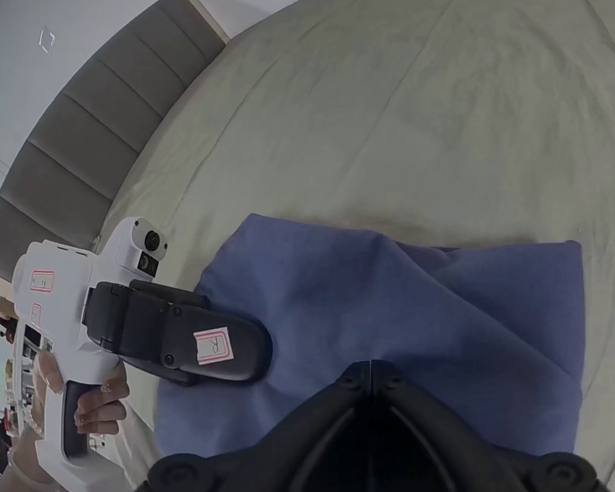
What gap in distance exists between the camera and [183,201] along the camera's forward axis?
1.132ft

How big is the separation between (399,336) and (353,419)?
0.06 m

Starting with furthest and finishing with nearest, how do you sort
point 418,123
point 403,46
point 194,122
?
point 194,122 → point 403,46 → point 418,123

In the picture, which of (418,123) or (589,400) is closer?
(589,400)

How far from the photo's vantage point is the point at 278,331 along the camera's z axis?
159 mm

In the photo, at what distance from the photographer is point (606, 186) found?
0.09 m

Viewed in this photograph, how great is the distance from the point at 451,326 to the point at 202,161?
0.37 meters

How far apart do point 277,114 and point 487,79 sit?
23.1 cm

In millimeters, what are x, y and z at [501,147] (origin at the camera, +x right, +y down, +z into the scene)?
(123, -67, 140)

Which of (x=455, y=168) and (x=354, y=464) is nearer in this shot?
(x=354, y=464)

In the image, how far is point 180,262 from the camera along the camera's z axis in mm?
284

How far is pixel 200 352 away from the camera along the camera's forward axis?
0.499ft

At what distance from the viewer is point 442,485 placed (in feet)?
0.14

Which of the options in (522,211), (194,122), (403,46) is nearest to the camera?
(522,211)

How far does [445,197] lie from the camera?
0.491ft

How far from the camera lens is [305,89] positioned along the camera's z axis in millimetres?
303

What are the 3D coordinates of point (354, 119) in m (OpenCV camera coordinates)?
(0.038, -0.114, 0.226)

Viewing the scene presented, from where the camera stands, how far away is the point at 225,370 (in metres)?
0.15

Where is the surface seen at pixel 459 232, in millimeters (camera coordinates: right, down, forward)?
(84, -8, 136)

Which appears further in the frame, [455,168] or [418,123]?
[418,123]

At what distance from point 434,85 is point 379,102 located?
0.05 meters

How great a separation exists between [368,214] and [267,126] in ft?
0.65

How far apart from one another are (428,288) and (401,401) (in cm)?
6.2
